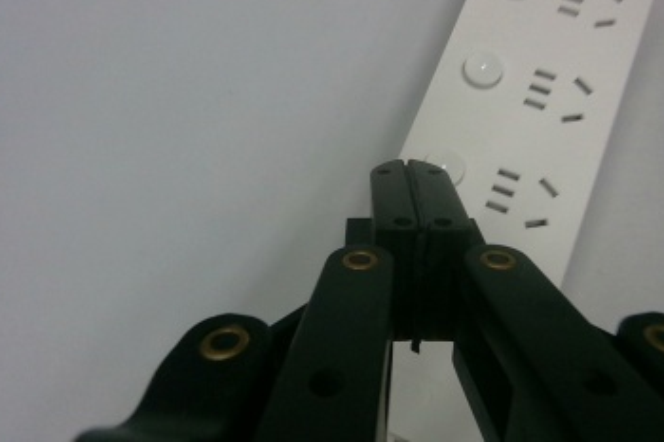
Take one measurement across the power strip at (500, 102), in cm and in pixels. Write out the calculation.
Physical size ≈ 6.7 cm
Endpoints: (432, 80), (608, 137)
Size in the image = sqrt((608 - 432)^2 + (137 - 80)^2) = 185 px
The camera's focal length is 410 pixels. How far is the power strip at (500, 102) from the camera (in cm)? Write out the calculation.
Depth = focal length * physical size / size in the image = 410 * 6.7 / 185 = 14.8 cm
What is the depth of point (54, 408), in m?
0.168
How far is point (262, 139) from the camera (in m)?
0.191
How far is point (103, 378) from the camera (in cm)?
17.0
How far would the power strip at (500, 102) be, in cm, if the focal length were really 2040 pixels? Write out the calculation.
Depth = focal length * physical size / size in the image = 2040 * 6.7 / 185 = 73.9 cm
